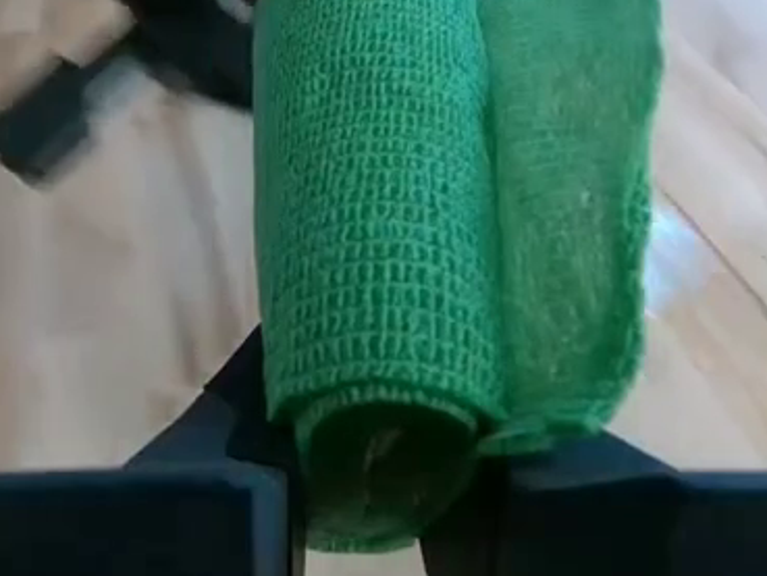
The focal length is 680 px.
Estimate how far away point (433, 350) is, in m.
0.065
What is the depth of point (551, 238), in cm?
7.3
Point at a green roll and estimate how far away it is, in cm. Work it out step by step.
Location: (456, 98)
Edges: (256, 225), (645, 225)
Size in the image = 645 − 256 = 389 px
Physical size ≈ 4.2 cm
Distance = focal length × physical size / size in the image = 680 × 4.2 / 389 = 7.3 cm
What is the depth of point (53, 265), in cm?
32.6
